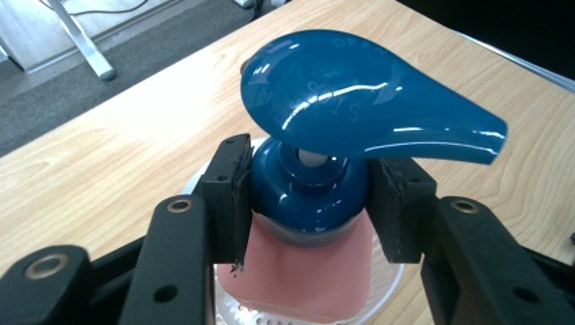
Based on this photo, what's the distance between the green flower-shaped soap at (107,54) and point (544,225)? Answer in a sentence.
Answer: I can't tell, because I don't see any green flower-shaped soap.
what is distance of the pink pump bottle at (308,270) to the camera
Answer in a sentence.
Answer: The pink pump bottle at (308,270) has a depth from the camera of 10.1 cm.
